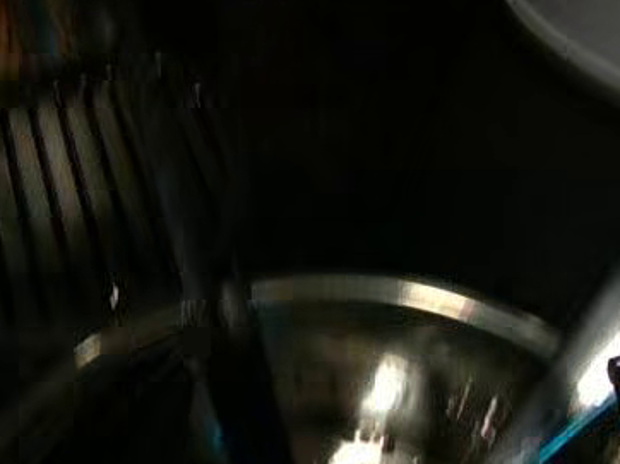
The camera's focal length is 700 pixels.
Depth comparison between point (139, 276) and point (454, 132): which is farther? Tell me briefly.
Point (454, 132) is more distant.
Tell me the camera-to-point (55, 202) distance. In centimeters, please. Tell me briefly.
23.8 centimetres, roughly.
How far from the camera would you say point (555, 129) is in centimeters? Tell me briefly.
Point (555, 129) sits about 30.1 centimetres away.
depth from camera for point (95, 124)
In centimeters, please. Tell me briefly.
It's roughly 25.8 centimetres from the lens.
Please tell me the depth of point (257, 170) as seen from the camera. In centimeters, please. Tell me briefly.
Around 26.7 centimetres.
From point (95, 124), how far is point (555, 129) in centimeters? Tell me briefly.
About 18.8 centimetres.
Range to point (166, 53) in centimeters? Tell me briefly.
About 28.5 centimetres from the camera.
